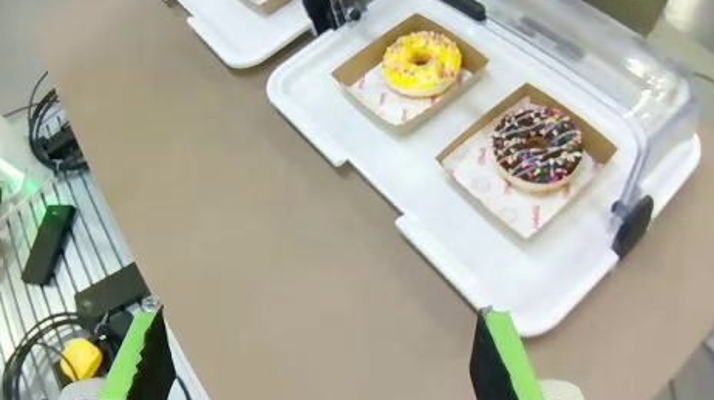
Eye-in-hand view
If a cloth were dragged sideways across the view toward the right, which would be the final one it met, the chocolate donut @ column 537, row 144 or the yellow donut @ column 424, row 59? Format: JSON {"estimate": "the chocolate donut"}
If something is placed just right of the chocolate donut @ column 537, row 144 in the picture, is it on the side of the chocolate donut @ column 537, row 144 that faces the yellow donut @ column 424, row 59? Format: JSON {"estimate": "no"}
